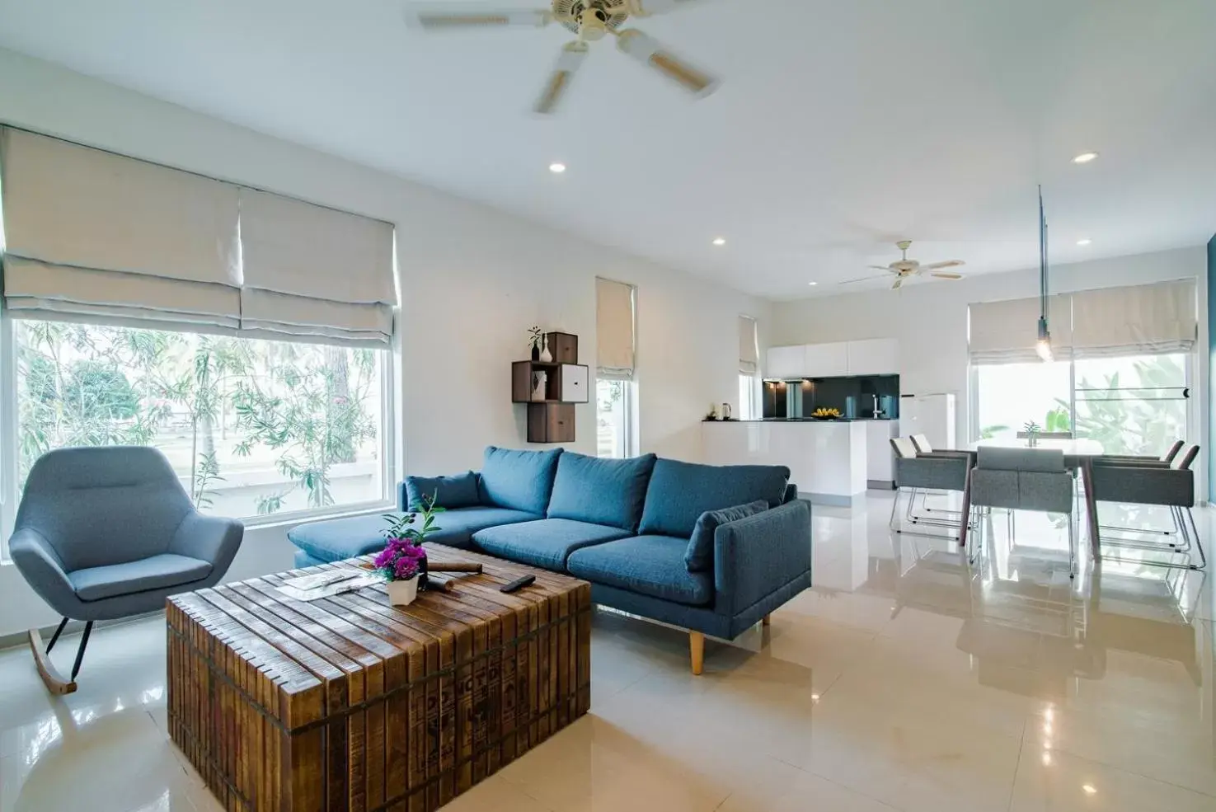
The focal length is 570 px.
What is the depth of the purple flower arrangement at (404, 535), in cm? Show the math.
Edge pixels: (424, 496), (406, 580)
Physical size parallel to the image plane ≈ 31.5 cm
Size in the image = sqrt((424 - 406)^2 + (580 - 496)^2) = 86 px
Depth = focal length * physical size / size in the image = 570 * 31.5 / 86 = 208.8 cm
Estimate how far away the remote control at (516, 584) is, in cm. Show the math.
Edge pixels: (500, 591), (535, 576)
Physical size parallel to the image plane ≈ 15.1 cm
Size in the image = sqrt((535 - 500)^2 + (591 - 576)^2) = 38 px
Depth = focal length * physical size / size in the image = 570 * 15.1 / 38 = 226.5 cm
